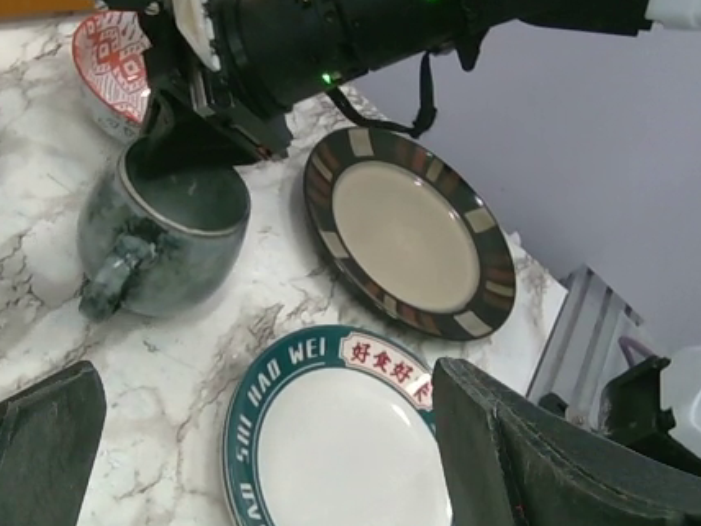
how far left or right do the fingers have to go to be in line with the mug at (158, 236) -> Left by 6.6 cm.
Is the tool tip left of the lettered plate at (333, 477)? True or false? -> True.
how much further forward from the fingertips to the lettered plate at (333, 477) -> Around 9.0 cm.
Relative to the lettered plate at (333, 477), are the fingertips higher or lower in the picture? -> Higher.
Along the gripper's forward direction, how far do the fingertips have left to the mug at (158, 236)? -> Around 16.2 cm.
